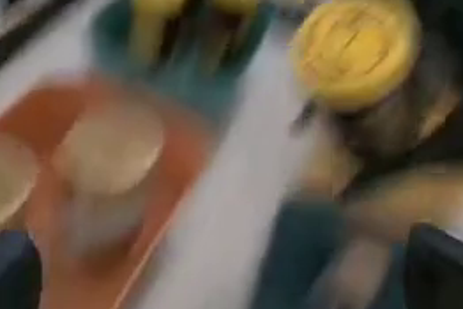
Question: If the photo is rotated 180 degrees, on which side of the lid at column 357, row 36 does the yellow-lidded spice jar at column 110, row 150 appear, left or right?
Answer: right

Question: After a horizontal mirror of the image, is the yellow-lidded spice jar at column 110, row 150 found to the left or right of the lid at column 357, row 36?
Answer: right

